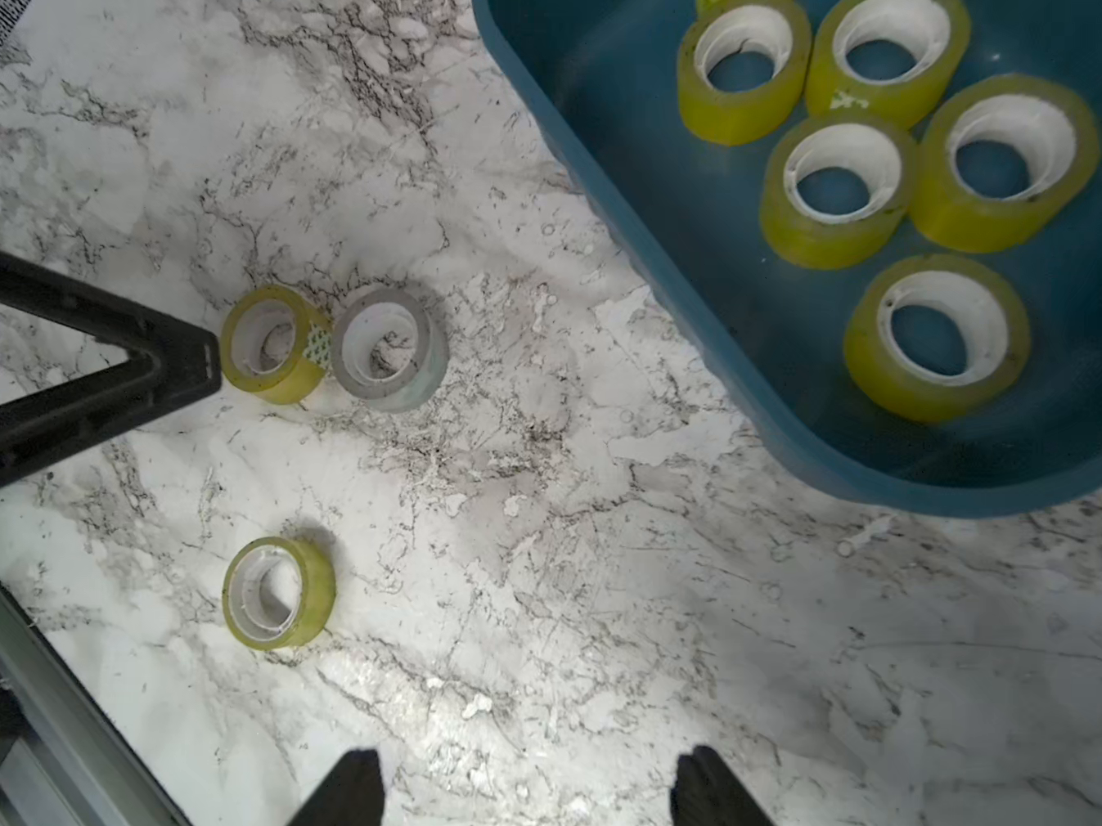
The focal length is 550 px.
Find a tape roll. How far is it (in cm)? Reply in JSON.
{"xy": [1018, 110], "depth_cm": 18.1}
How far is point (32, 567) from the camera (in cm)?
28.5
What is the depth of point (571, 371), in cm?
22.6
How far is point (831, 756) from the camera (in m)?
0.176
